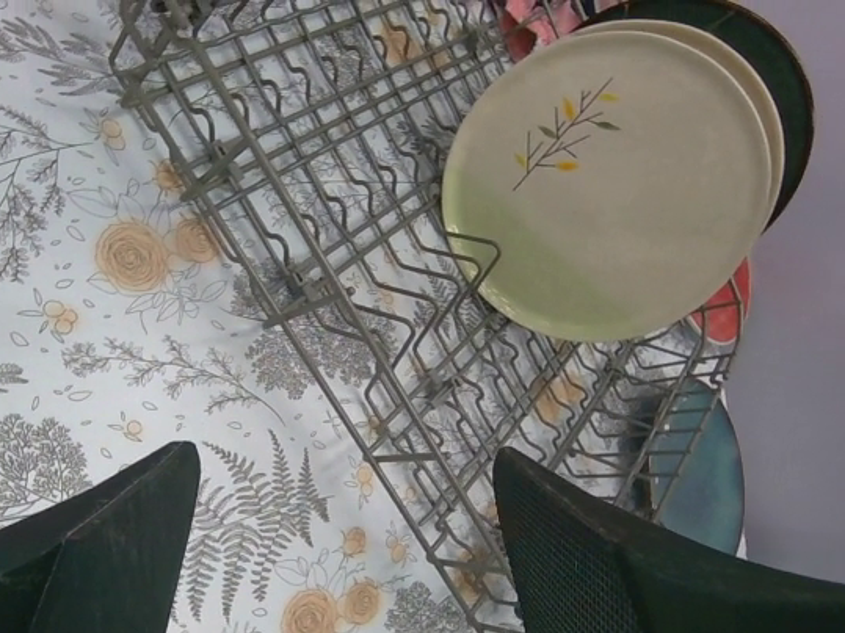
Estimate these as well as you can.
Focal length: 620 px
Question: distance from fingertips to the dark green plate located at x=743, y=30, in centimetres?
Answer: 44.0

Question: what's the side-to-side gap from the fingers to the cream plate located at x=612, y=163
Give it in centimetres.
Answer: right 18.3

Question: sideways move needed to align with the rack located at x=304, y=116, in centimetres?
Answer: left 2.9

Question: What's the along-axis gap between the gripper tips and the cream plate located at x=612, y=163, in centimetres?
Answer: 30.5

